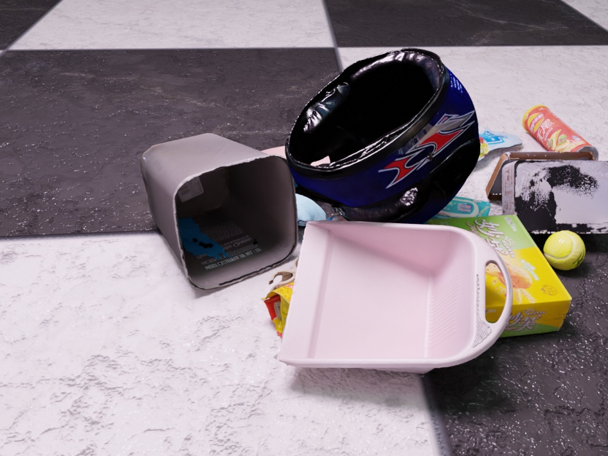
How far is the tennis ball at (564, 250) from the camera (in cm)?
97.9
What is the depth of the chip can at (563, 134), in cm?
132.0
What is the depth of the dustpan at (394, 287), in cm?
77.6
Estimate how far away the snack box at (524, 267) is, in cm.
91.1
